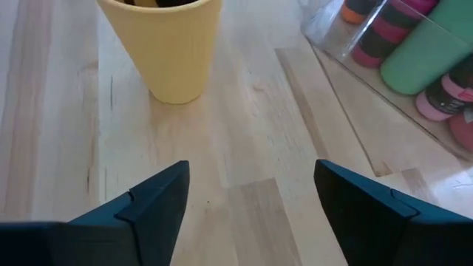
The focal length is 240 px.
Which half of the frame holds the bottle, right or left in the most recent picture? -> right
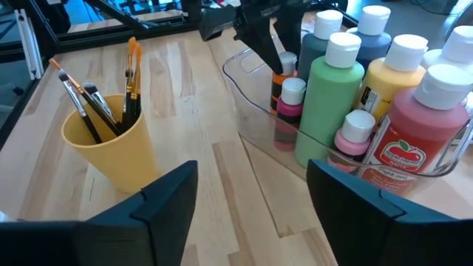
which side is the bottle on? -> right
